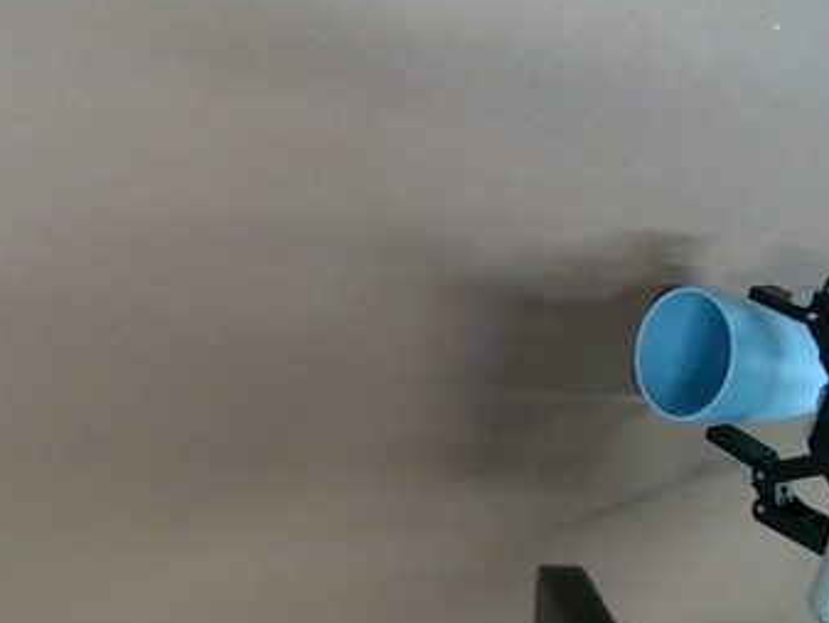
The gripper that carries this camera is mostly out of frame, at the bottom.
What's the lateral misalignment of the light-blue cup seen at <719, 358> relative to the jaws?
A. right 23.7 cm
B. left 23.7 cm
A

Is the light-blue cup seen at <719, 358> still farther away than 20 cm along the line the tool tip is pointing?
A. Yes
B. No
A

